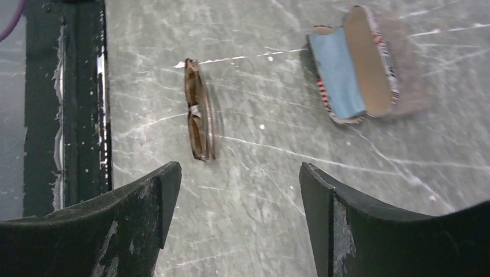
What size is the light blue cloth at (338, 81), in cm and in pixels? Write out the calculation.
True span ≈ 13.5 cm
Endpoints: (326, 35), (349, 118)
Span in pixels = √((349 − 326)² + (118 − 35)²) = 86 px
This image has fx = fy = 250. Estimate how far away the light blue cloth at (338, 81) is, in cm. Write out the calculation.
Depth = focal length × true span ÷ span in pixels = 250 × 13.5 ÷ 86 = 39.2 cm
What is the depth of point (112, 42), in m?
0.401
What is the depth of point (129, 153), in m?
0.365
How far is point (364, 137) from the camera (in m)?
0.376
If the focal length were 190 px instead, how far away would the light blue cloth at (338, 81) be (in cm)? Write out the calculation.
Depth = focal length × true span ÷ span in pixels = 190 × 13.5 ÷ 86 = 29.8 cm
